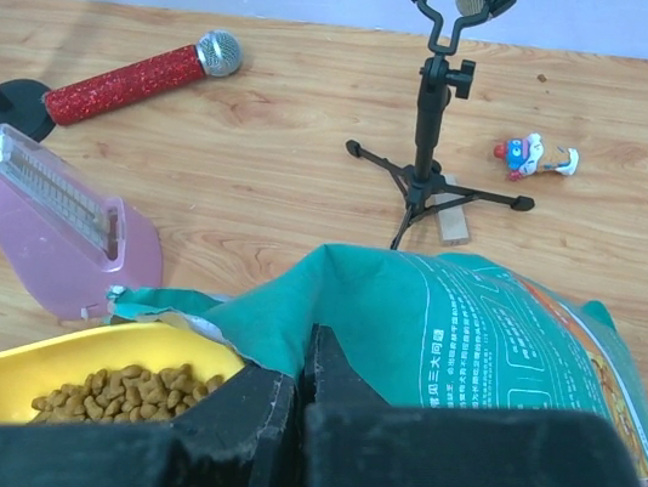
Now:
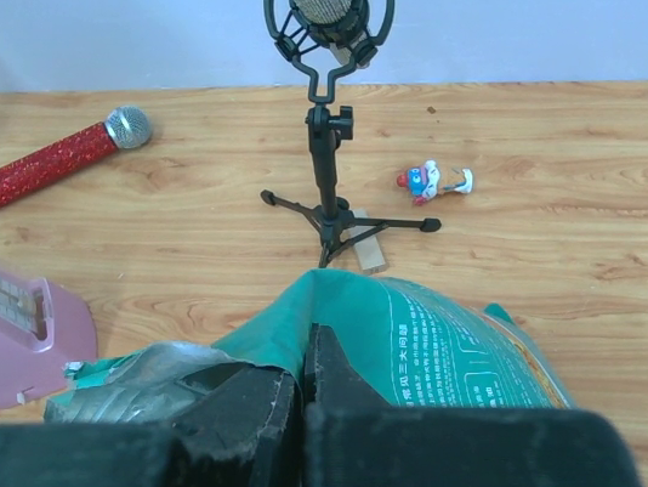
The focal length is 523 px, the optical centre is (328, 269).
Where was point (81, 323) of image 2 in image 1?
[150, 249]
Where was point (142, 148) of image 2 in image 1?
[229, 78]
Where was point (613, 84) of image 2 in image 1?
out of view
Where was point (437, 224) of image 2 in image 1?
[530, 203]
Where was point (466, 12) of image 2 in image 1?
out of view
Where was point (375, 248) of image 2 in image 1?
[460, 219]
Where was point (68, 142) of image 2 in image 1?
[157, 61]
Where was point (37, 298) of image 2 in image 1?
[111, 216]
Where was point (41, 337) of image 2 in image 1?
[112, 256]
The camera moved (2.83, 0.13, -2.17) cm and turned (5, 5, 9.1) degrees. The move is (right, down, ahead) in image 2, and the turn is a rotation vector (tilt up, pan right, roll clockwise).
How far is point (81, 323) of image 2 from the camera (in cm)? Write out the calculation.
Match in image 1: (150, 249)
Lens distortion: small
With the camera's turn undone = (150, 249) rotated by (-5, -5, -9.1) degrees = (100, 328)
Shift in x = 100 - 81 = 19 px
Pixels from centre = 100 - 328 = -228 px
Depth = (focal length * move right - pixels from centre * move ahead) / shift = (523 * 2.83 - (-228) * (-2.17)) / 19 = (1480.09 - 494.76) / 19 = 985.33 / 19 = 51.9 cm
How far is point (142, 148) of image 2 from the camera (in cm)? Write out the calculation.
Match in image 1: (229, 78)
Lens distortion: small
With the camera's turn undone = (229, 78) rotated by (-5, -5, -9.1) degrees = (159, 146)
Shift in x = 159 - 142 = 17 px
Pixels from centre = 159 - 328 = -169 px
Depth = (focal length * move right - pixels from centre * move ahead) / shift = (523 * 2.83 - (-169) * (-2.17)) / 17 = (1480.09 - 366.73) / 17 = 1113.36 / 17 = 65.5 cm
